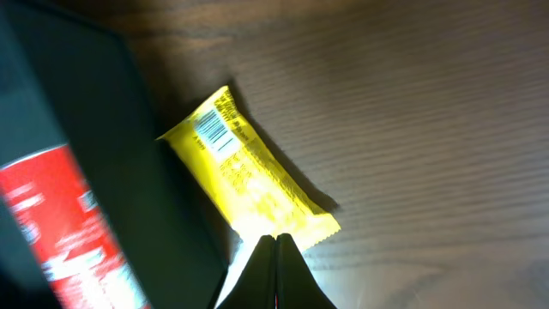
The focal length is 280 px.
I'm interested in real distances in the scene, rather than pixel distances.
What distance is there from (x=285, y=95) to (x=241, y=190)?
0.219 ft

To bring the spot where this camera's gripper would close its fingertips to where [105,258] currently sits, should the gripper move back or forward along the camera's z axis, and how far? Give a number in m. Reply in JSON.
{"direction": "forward", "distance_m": 0.032}

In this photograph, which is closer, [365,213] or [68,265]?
[68,265]

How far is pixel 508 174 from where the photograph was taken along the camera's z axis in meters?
0.17

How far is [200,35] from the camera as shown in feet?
0.58

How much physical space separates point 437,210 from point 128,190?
0.619ft

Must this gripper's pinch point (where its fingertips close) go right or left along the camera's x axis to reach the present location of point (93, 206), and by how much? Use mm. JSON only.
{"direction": "left", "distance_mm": 78}

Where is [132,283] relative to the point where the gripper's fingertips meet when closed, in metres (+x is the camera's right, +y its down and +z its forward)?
(-0.064, 0.025, 0.031)

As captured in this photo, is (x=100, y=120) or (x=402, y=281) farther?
(x=402, y=281)

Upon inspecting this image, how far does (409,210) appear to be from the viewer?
0.18 m

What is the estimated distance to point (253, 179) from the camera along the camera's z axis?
172 mm

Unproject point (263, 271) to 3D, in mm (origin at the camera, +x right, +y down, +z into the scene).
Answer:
(-2, 29, 68)

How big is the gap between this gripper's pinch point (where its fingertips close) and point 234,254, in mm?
117

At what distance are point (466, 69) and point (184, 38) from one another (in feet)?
0.58

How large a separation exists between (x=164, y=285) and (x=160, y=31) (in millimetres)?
152

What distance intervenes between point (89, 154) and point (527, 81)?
0.24 meters

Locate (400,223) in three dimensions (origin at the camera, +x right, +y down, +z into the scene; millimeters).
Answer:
(86, 47, 187)

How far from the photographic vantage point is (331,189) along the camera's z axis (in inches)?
7.37

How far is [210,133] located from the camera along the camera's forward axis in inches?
6.70

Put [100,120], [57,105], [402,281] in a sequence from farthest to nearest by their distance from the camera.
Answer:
[402,281] → [100,120] → [57,105]

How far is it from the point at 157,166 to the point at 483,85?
0.673 feet

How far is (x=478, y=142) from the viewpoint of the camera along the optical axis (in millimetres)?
173

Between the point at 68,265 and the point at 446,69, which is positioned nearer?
the point at 68,265

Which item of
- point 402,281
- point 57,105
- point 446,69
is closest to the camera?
point 57,105

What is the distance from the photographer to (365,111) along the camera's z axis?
0.578 feet

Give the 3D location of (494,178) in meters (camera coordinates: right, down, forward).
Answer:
(0.142, 0.016, 0.176)

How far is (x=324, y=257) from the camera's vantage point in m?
0.20
